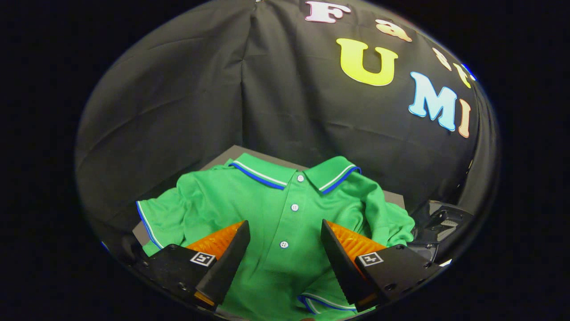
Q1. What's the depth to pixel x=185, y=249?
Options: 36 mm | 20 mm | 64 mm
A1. 64 mm

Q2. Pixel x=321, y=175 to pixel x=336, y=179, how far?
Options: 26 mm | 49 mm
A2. 26 mm

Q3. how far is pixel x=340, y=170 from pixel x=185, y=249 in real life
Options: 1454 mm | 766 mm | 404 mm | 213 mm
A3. 213 mm

